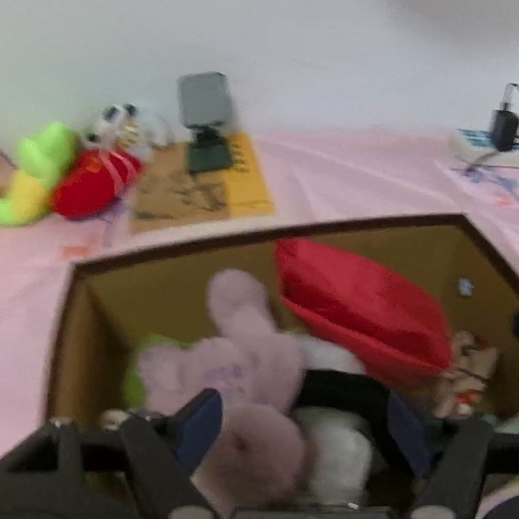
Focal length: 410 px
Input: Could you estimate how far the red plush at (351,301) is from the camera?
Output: 26.6 cm
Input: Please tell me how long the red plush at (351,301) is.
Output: 14.0 cm
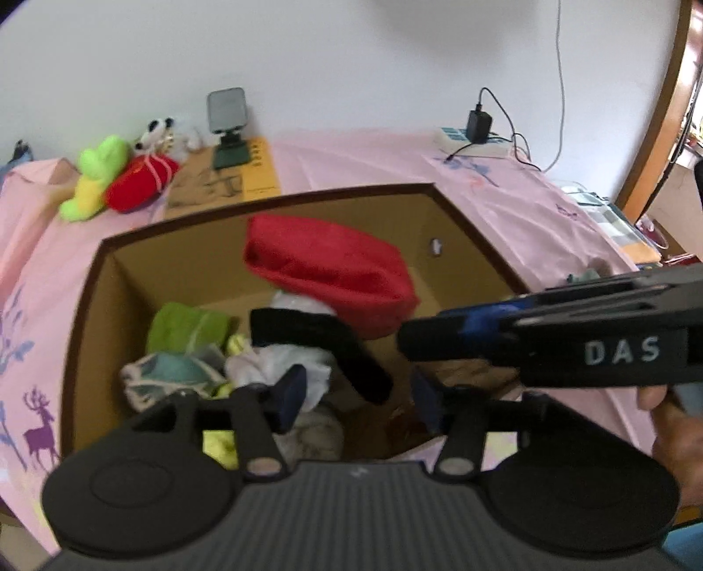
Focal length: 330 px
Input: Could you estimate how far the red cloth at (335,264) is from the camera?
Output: 23.6 cm
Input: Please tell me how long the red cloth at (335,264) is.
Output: 14.2 cm
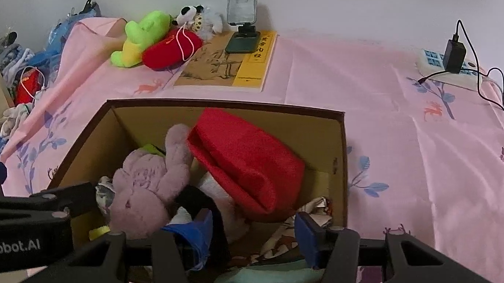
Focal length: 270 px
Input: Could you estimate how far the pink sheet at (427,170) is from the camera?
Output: 35.4 cm
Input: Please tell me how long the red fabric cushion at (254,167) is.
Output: 13.9 cm
